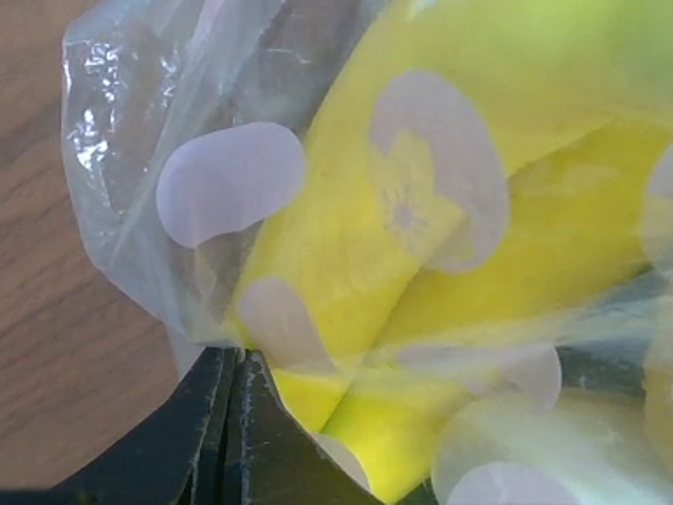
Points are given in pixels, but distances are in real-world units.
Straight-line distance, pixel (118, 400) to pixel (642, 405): 14 centimeters.
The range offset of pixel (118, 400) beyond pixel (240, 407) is 9 centimeters.
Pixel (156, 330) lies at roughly 19 centimeters from the camera.
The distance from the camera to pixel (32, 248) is 18 centimeters.
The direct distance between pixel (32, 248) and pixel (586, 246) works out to 14 centimeters.
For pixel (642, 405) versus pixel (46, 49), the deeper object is pixel (46, 49).
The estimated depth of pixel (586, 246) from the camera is 12 centimeters.
